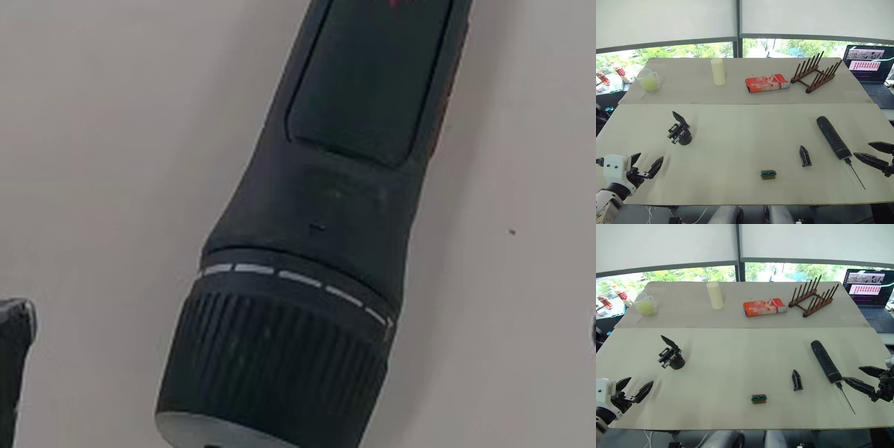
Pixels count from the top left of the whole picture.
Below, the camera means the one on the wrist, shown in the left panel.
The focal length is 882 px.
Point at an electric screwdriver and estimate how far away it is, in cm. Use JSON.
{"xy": [354, 169], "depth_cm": 15.5}
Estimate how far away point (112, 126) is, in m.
0.19
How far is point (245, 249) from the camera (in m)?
0.15
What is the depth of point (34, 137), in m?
0.19
